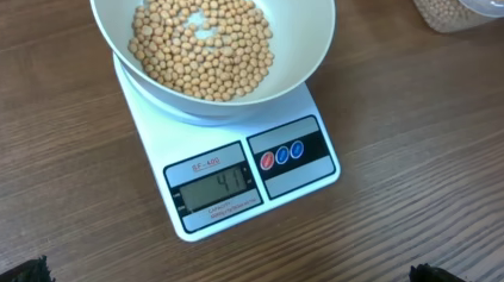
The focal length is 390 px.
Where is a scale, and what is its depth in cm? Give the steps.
Position in the image: (237, 164)
Edge pixels: (146, 150), (306, 90)
Size in the image = sqrt((306 - 146)**2 + (150 - 90)**2) = 171 px
True size ~ 14.8 cm
Distance from the camera = focal length * true size / size in the image = 390 * 14.8 / 171 = 33.8 cm
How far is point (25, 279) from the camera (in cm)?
8.4
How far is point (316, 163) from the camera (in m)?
0.33
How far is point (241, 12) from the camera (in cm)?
32.7
